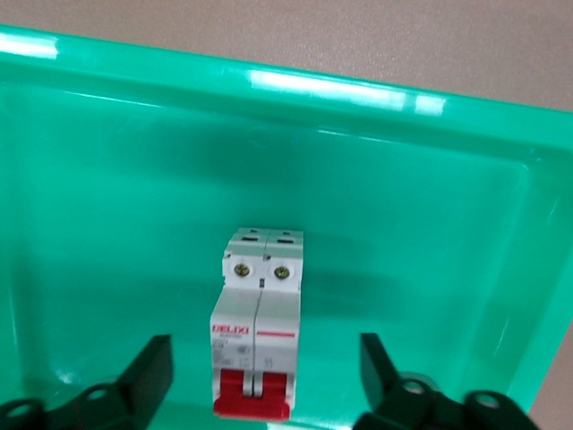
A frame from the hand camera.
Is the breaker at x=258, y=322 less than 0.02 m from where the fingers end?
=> No.
